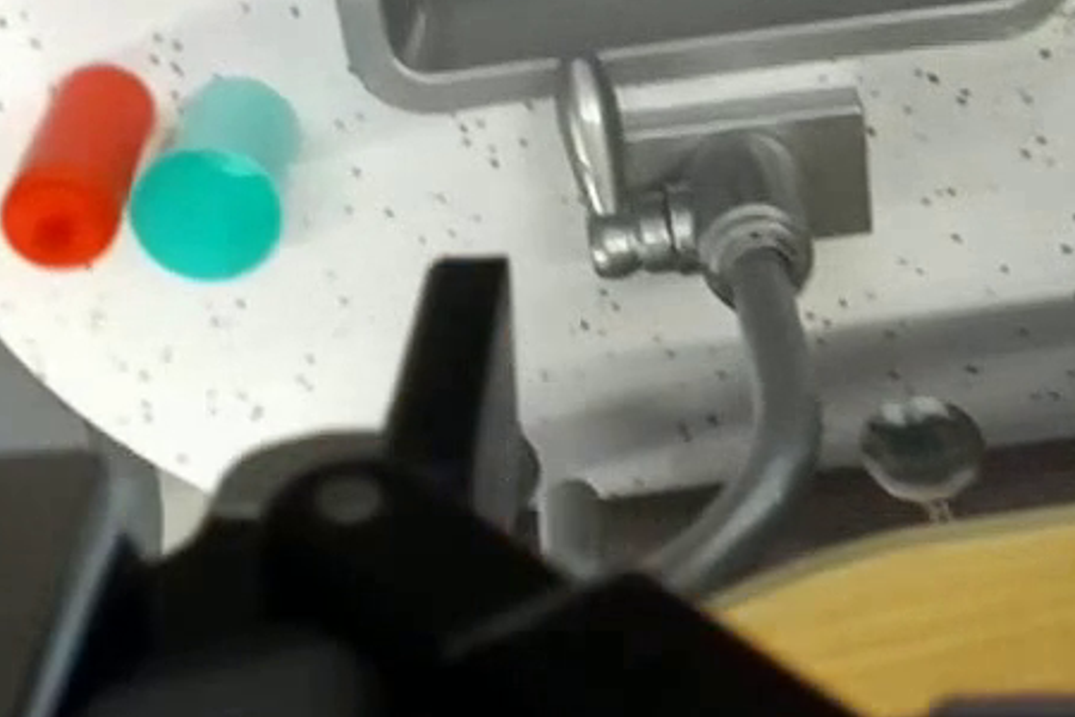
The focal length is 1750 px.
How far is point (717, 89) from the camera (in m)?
0.585
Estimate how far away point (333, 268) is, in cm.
61.6
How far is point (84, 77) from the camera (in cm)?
57.8
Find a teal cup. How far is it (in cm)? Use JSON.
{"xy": [206, 206], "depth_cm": 53.3}
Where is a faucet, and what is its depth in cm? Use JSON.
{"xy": [705, 225], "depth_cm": 54.5}
